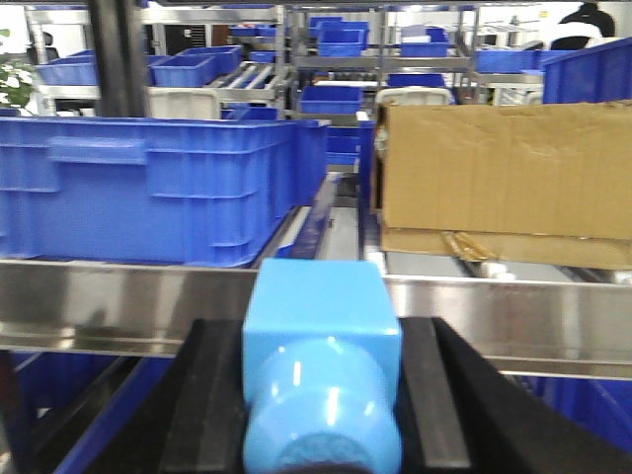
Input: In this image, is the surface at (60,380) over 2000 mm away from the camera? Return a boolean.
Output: false
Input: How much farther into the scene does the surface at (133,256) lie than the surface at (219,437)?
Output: around 470 mm
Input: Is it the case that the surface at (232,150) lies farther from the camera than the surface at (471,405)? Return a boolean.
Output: true
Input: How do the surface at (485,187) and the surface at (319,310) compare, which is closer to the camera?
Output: the surface at (319,310)
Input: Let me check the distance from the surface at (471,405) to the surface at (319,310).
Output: around 32 mm
